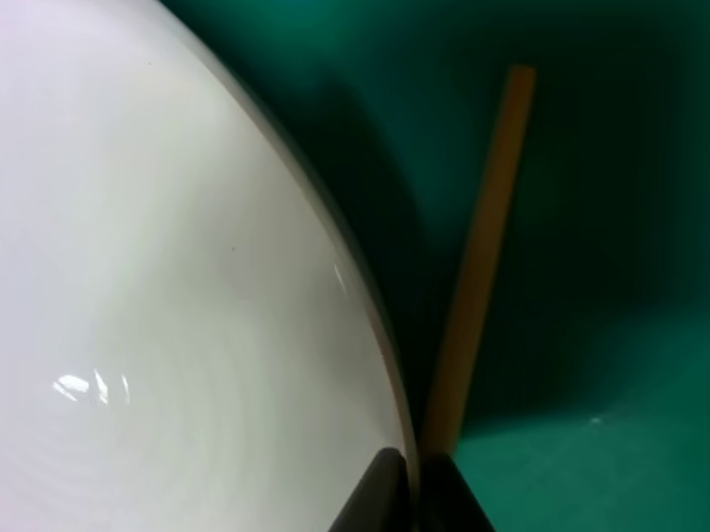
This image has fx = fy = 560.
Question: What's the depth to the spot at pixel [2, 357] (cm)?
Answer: 13.4 centimetres

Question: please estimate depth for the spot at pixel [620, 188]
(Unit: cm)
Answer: 8.5 centimetres

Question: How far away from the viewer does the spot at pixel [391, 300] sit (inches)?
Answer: 4.1 inches

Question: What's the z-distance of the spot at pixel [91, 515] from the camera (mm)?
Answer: 136 millimetres

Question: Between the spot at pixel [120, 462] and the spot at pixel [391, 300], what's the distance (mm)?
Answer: 76 millimetres

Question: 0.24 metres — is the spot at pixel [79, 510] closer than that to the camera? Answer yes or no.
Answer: yes

